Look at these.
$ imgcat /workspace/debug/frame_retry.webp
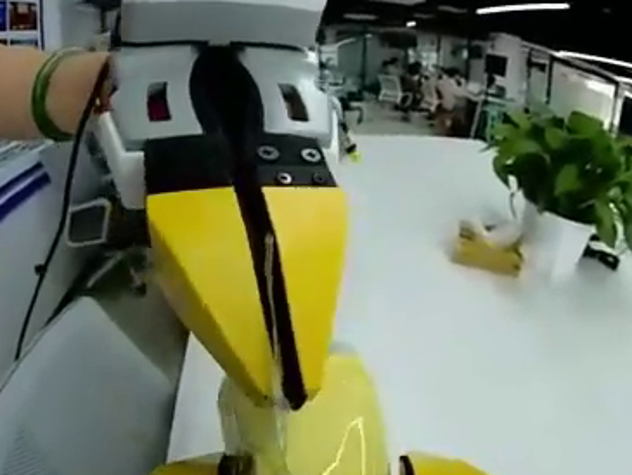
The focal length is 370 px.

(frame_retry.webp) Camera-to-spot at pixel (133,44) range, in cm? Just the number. 11.3
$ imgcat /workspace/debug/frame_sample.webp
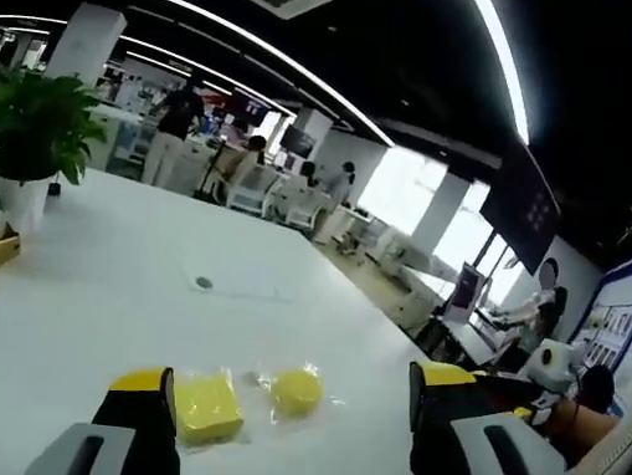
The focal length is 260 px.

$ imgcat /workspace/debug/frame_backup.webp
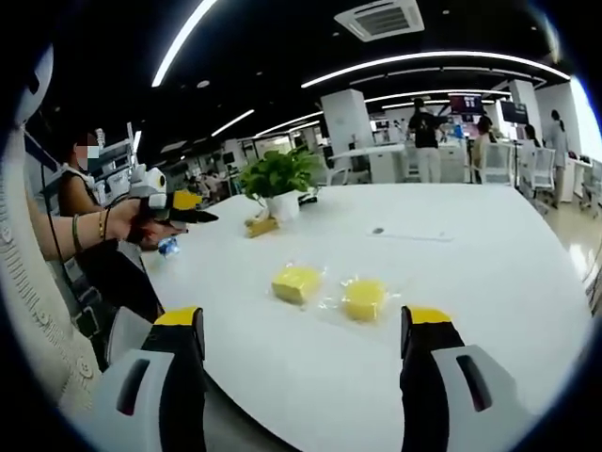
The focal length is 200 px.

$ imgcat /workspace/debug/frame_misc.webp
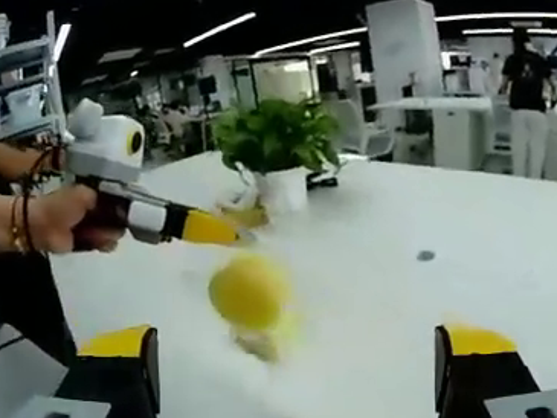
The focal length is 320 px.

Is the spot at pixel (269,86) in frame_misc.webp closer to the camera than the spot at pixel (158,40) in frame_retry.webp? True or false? False.
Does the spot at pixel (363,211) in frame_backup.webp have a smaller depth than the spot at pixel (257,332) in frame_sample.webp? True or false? False.
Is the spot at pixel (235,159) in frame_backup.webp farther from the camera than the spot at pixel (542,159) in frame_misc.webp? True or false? True.
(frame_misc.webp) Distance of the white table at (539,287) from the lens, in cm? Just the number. 40.8
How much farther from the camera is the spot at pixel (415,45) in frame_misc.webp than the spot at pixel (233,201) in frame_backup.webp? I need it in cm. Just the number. 290.3
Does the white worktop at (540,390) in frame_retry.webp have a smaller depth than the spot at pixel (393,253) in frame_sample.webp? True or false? True.
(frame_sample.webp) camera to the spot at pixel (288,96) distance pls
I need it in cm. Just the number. 634.6
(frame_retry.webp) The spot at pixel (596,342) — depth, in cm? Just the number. 44.1
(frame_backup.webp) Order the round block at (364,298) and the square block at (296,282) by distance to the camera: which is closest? round block
